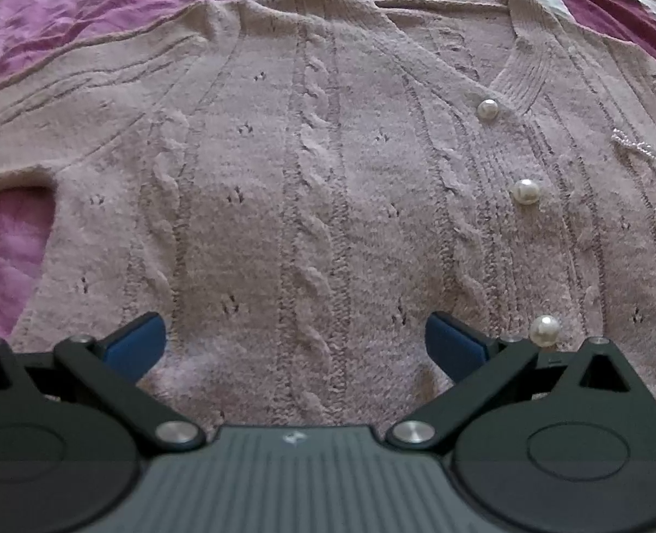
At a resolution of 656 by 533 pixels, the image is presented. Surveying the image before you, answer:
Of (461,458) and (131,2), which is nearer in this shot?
(461,458)

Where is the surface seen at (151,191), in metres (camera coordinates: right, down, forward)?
(-0.088, -0.037, 0.187)

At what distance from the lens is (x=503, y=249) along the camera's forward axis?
173mm

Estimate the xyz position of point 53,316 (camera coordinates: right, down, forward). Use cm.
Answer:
(-11.9, 2.6, 14.8)

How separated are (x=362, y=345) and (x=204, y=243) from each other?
82 mm

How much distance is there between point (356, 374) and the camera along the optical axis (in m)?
0.154

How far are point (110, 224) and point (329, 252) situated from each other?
108 mm

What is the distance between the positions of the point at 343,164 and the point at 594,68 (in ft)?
0.797

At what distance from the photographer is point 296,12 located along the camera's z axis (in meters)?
0.266

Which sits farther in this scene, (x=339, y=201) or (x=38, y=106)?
(x=38, y=106)

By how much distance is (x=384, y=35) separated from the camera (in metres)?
0.252

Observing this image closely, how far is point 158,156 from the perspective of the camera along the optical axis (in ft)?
0.645

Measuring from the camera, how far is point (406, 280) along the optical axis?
170 millimetres

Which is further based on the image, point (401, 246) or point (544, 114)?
point (544, 114)

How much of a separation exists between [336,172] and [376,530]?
6.73 inches

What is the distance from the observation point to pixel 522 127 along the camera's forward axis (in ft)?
0.671

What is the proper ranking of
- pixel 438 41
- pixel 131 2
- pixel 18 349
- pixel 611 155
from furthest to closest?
1. pixel 131 2
2. pixel 438 41
3. pixel 611 155
4. pixel 18 349

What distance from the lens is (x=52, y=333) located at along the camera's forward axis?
145mm

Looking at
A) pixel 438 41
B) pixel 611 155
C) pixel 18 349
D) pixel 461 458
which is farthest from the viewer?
pixel 438 41

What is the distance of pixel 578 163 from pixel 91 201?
270 mm

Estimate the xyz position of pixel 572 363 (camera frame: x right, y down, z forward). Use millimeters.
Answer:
(56, 24, 79)

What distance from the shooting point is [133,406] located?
66 millimetres

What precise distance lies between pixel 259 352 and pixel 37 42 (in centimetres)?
36.0
